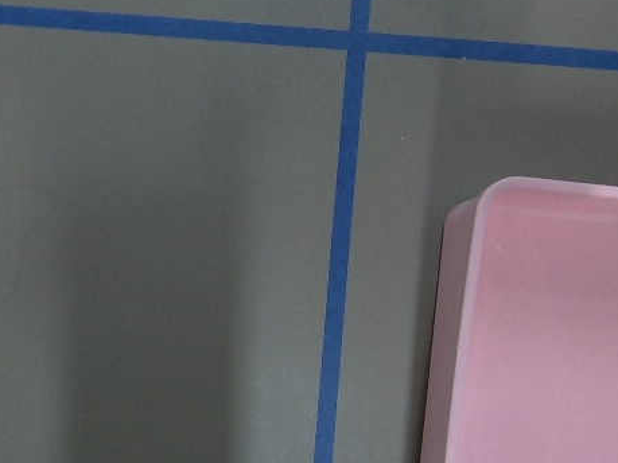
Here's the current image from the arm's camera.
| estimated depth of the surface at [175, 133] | 327 millimeters. |
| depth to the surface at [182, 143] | 327 millimeters. |
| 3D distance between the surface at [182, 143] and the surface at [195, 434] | 155 millimeters. |
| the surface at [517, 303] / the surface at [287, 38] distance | 183 millimeters. |
